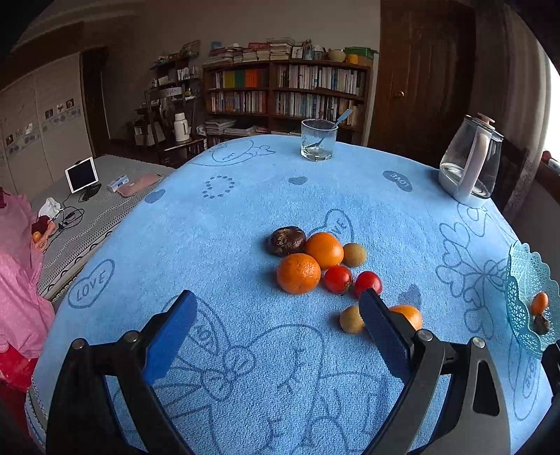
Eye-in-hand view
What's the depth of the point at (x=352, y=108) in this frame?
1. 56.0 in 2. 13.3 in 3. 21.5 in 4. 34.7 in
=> 1.
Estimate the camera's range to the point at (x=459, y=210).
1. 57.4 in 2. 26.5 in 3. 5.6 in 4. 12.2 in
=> 4.
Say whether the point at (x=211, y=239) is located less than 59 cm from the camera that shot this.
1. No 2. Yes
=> 2.
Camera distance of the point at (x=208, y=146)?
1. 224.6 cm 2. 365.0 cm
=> 1.
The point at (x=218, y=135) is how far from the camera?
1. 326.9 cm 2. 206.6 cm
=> 2.
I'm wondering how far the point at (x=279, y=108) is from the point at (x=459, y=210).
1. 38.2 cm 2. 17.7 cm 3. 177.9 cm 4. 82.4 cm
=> 3.
